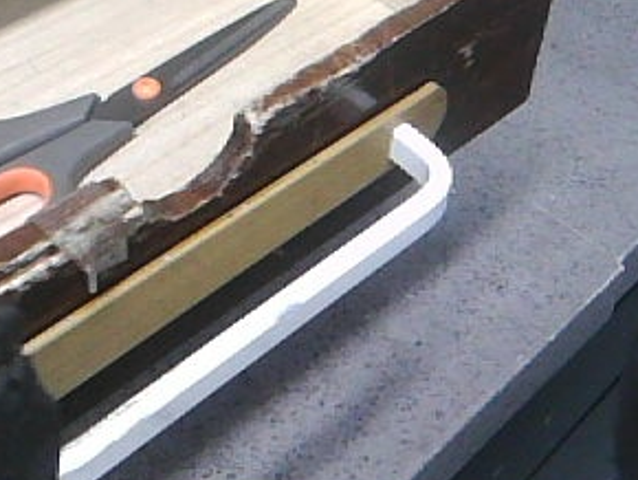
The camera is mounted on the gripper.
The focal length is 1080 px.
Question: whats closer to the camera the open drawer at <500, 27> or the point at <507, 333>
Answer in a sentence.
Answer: Comparing the open drawer at <500, 27> with the point at <507, 333>, the nearer to the camera is the open drawer at <500, 27>.

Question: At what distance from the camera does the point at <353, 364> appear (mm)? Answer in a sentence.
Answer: In this image, the depth of the point at <353, 364> is roughly 462 millimeters.

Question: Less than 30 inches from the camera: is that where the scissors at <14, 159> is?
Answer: yes

